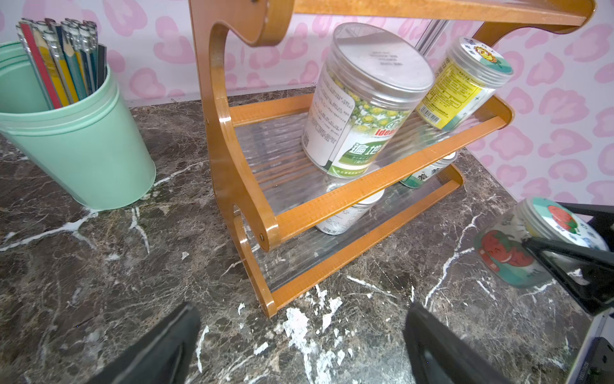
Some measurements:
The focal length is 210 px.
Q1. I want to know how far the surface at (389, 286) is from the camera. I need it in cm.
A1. About 34.6 cm

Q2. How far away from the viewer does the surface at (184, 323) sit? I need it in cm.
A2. About 8.1 cm

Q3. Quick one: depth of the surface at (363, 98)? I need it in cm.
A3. About 15.4 cm

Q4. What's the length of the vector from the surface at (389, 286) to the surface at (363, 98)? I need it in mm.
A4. About 298 mm

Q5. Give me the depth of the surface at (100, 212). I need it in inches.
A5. About 11.6 in

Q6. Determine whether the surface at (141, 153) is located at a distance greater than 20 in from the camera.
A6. No

